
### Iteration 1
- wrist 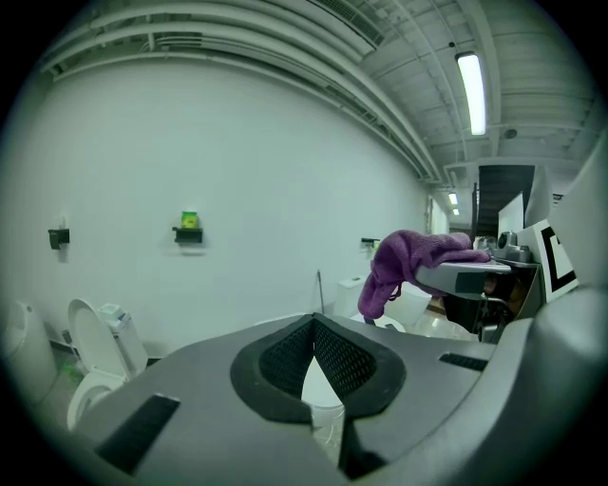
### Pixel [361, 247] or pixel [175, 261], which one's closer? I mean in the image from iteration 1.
pixel [175, 261]


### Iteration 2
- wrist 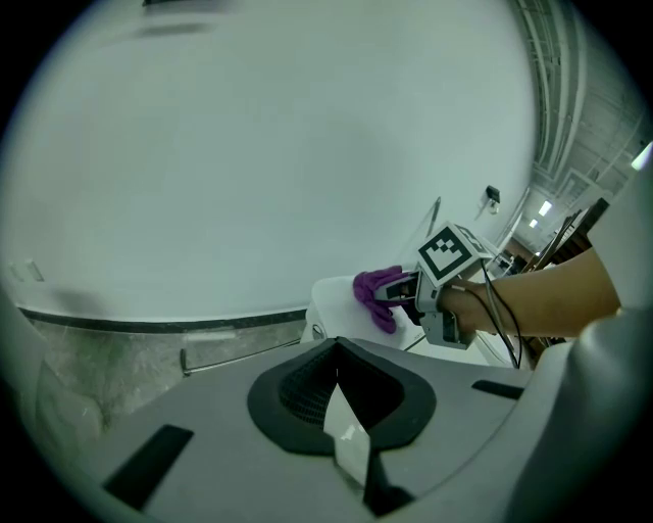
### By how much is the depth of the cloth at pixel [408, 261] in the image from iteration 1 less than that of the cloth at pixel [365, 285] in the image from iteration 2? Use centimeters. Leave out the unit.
15.5

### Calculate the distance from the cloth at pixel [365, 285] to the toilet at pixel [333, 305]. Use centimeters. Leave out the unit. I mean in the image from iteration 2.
7.2

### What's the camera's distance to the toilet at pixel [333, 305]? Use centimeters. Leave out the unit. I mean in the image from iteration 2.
27.3

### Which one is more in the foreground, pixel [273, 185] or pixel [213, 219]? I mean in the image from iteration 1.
pixel [213, 219]

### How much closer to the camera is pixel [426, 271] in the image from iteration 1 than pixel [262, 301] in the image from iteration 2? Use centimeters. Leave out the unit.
46.8

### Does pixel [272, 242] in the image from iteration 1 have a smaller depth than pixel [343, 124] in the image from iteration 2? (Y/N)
N

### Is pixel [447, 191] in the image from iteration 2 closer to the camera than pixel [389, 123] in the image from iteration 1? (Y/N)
Y

